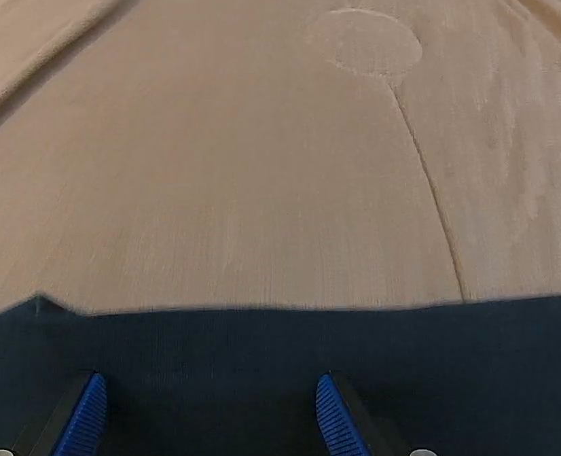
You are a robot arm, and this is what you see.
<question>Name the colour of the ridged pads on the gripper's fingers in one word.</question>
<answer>Blue</answer>
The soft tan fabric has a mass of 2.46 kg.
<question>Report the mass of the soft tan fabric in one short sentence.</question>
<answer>The soft tan fabric has a mass of 2.46 kg.</answer>
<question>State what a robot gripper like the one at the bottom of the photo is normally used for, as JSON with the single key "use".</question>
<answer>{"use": "grasping and holding objects"}</answer>
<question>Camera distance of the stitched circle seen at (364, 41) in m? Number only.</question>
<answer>0.209</answer>
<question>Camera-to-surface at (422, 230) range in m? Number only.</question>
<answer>0.160</answer>
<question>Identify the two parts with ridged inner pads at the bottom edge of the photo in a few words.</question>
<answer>The gripper's fingers</answer>
